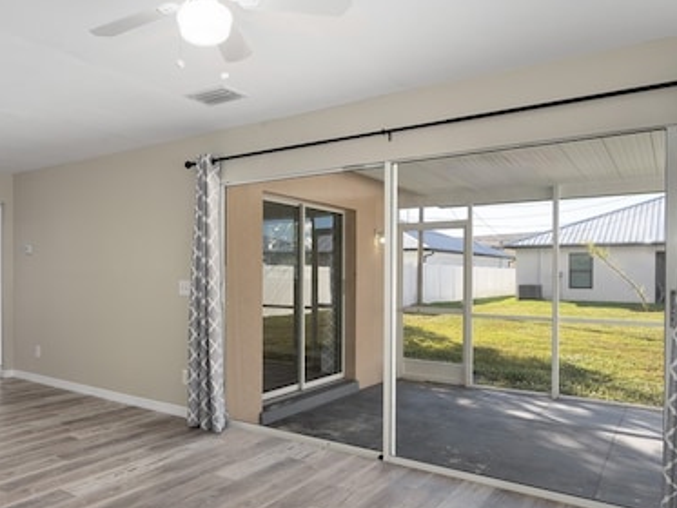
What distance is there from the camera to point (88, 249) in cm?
545

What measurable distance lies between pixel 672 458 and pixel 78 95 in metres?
4.01

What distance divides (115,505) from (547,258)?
4.53 m

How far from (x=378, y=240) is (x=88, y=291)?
10.3ft

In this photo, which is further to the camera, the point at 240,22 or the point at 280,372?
the point at 280,372

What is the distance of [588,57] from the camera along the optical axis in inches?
128

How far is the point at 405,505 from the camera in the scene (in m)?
3.04

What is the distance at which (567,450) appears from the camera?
4117 mm

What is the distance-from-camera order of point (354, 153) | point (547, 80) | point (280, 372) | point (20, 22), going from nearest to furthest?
point (20, 22) < point (547, 80) < point (354, 153) < point (280, 372)

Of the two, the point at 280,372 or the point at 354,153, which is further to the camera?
the point at 280,372

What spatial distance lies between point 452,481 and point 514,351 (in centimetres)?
275

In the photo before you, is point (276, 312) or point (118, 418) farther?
point (276, 312)

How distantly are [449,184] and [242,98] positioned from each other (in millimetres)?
2626

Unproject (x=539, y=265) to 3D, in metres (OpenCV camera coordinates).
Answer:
(1.96, 0.13, 5.72)

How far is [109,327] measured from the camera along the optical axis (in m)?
5.24

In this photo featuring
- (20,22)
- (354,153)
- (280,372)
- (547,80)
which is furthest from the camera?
(280,372)

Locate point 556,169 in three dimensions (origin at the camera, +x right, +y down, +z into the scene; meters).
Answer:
(1.86, -0.72, 5.08)

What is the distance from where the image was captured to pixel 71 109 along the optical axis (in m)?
3.89

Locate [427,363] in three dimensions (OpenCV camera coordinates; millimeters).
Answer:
(964, 1241, 6262)

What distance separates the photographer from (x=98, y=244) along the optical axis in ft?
17.6

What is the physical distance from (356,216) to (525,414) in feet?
8.35

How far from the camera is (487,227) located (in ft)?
19.6

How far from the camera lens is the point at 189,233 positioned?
15.5 ft
